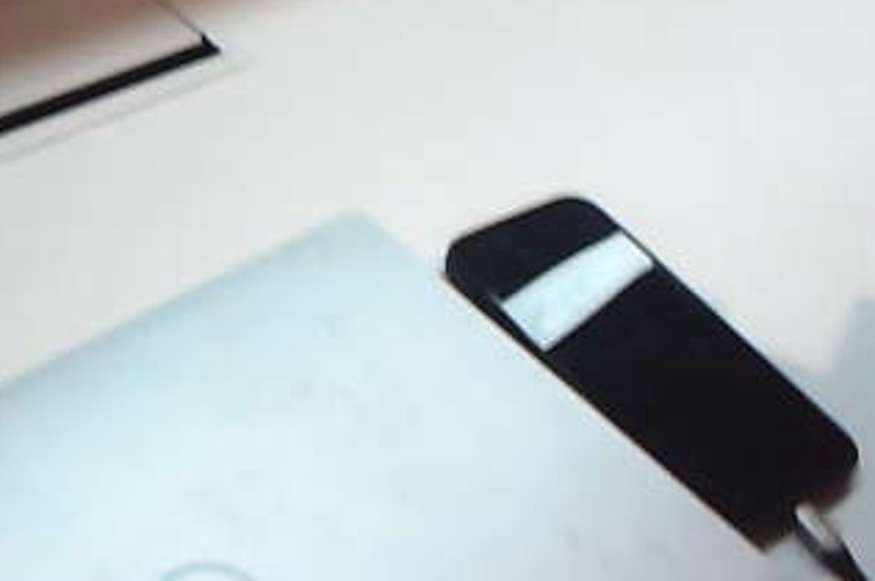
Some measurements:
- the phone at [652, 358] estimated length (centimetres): 16
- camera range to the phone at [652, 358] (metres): 0.48
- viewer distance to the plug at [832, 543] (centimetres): 44
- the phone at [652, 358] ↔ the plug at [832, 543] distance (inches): 3
